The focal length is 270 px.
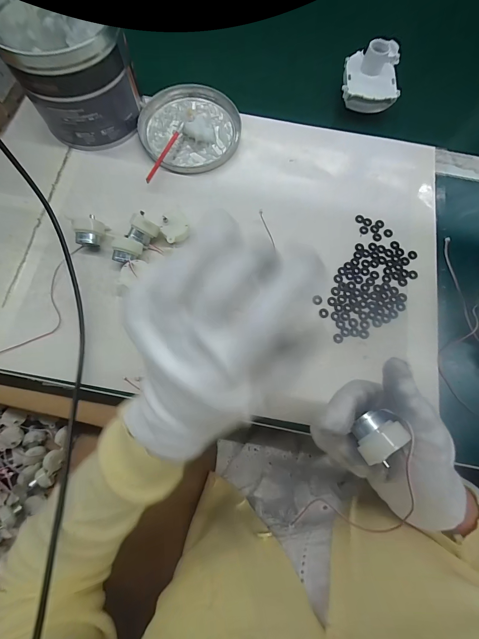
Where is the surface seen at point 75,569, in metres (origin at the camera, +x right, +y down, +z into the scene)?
(-0.122, 0.186, 0.199)

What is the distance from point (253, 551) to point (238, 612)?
43 millimetres

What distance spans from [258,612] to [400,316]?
11.16 inches

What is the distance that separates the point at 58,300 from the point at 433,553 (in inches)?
15.76

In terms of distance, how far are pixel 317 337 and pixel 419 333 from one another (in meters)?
0.11

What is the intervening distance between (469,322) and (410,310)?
0.196 ft

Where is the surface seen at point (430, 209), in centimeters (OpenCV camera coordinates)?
(24.0, -13.9, 33.7)

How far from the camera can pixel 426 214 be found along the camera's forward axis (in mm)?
336

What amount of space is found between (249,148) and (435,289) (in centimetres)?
28.8

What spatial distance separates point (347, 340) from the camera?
29.2 centimetres

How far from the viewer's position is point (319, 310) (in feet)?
0.98

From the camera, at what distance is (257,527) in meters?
0.24

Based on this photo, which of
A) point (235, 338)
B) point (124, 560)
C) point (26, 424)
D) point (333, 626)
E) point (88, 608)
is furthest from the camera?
point (26, 424)

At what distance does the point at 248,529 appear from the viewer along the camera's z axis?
0.24m

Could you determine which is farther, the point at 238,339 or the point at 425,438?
the point at 425,438

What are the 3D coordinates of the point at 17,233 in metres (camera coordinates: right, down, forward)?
(-0.257, -0.099, 0.310)

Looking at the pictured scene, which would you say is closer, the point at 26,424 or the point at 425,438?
the point at 425,438

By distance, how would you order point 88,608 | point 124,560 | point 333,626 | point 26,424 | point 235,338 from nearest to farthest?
point 235,338 < point 333,626 < point 88,608 < point 124,560 < point 26,424

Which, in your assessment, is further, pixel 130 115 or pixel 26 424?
pixel 26 424

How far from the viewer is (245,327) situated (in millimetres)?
140

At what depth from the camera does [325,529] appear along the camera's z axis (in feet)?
0.74

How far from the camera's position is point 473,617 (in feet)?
0.51

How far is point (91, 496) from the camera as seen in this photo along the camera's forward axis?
20.4cm
